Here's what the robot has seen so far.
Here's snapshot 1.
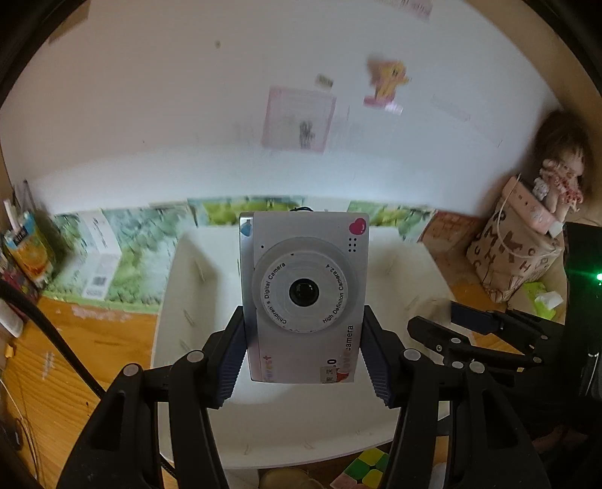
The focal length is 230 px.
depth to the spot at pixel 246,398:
207 mm
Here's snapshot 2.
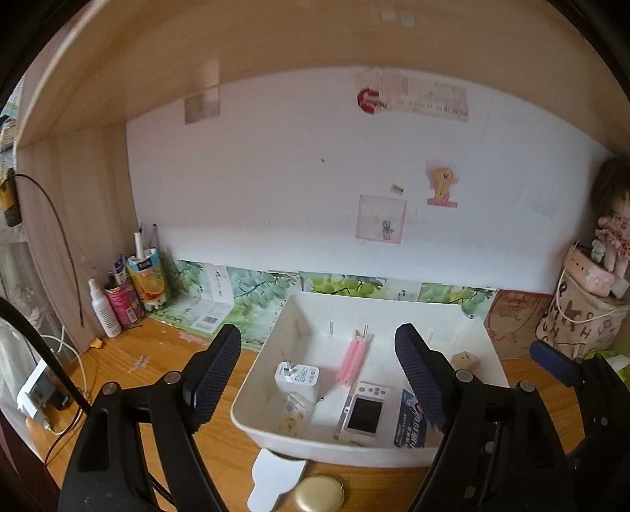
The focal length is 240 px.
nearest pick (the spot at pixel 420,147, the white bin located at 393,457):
the white bin located at 393,457
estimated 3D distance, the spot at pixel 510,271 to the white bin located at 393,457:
363 mm
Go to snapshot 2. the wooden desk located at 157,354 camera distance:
357 mm
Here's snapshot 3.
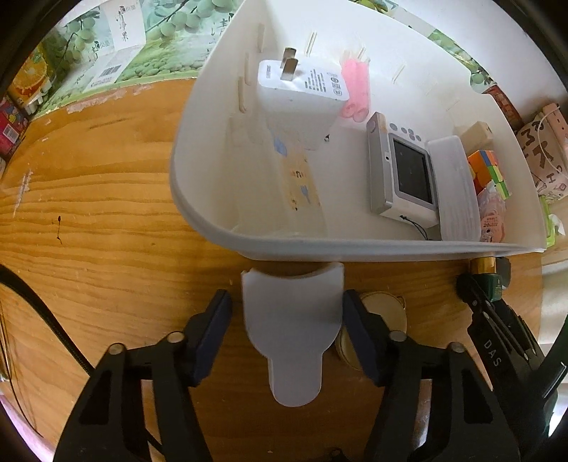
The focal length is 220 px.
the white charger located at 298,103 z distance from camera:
106 mm
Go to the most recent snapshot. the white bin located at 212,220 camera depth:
46 mm
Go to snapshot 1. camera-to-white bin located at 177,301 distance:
212 mm
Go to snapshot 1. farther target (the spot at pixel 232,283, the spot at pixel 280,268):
the spot at pixel 232,283
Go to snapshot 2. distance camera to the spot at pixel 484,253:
334 mm
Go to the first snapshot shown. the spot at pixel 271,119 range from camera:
218 mm
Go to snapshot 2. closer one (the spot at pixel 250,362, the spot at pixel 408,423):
the spot at pixel 408,423
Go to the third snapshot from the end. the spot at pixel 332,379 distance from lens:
104 mm
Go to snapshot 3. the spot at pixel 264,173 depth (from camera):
107 mm
